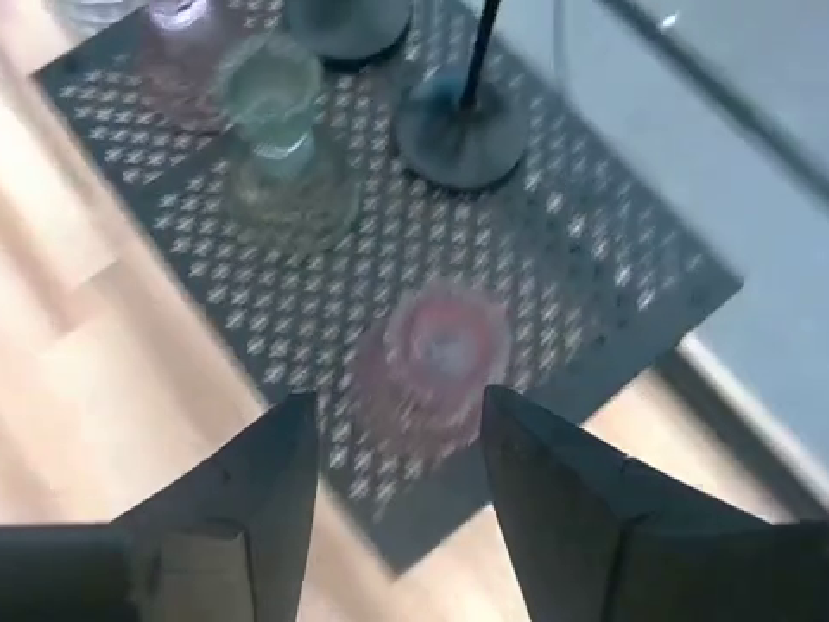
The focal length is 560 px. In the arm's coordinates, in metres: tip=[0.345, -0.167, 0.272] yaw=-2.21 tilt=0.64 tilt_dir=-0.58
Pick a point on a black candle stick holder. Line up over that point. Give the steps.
Black candle stick holder: pixel (458, 128)
Where the gripper would land: (389, 448)
Error right in the picture ≈ 0.035 m
Error up in the picture ≈ 0.153 m
Picture right, in the arm's axes = (cos(yaw), sin(yaw)) = (cos(-2.21), sin(-2.21)) = (-0.597, -0.803)
Picture up, in the arm's axes = (-sin(yaw), cos(yaw)) = (0.803, -0.597)
Move = error right × picture right + error up × picture up = 0.035 × (-0.597, -0.803) + 0.153 × (0.803, -0.597) = (0.102, -0.119) m
New position = tip + move = (0.345, -0.167) + (0.102, -0.119) = (0.447, -0.286) m
Distance to move = √(0.102² + (-0.119)²) = 0.157 m
Lined up before moving (within 0.02 m)? 0.157 ≥ 0.02, so no
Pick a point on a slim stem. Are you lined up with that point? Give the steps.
Slim stem: pixel (470, 92)
Where the gripper would land: (389, 448)
Error right in the picture ≈ 0.038 m
Error up in the picture ≈ 0.157 m
Picture right, in the arm's axes = (cos(yaw), sin(yaw)) = (cos(-2.21), sin(-2.21)) = (-0.597, -0.803)
Picture up, in the arm's axes = (-sin(yaw), cos(yaw)) = (0.803, -0.597)
Move = error right × picture right + error up × picture up = 0.038 × (-0.597, -0.803) + 0.157 × (0.803, -0.597) = (0.103, -0.124) m
New position = tip + move = (0.345, -0.167) + (0.103, -0.124) = (0.448, -0.291) m
Distance to move = √(0.103² + (-0.124)²) = 0.161 m
Lined up (within 0.02 m)? 0.161 ≥ 0.02, so no
